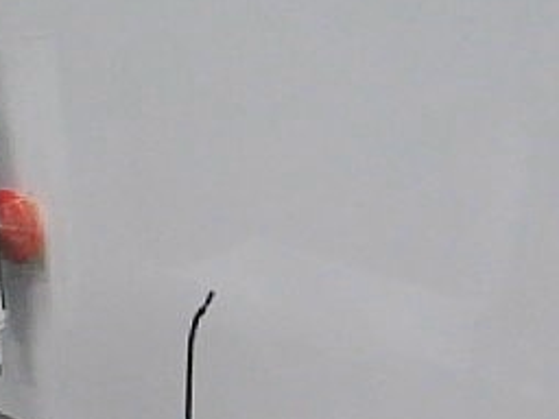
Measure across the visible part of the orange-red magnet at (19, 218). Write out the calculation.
Real size ≈ 2.8 cm
Endpoints: (16, 191), (24, 263)
Apparent size = √((24 - 16)² + (263 - 191)²) = 72 px
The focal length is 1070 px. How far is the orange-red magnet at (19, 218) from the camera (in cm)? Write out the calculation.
Distance from the camera = focal length × real size / apparent size = 1070 × 2.8 / 72 = 41.6 cm
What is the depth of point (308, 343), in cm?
34.3
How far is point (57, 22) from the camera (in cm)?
36.8
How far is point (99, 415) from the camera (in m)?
0.422
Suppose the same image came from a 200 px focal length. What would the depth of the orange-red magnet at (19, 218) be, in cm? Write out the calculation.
Distance from the camera = focal length × real size / apparent size = 200 × 2.8 / 72 = 7.8 cm
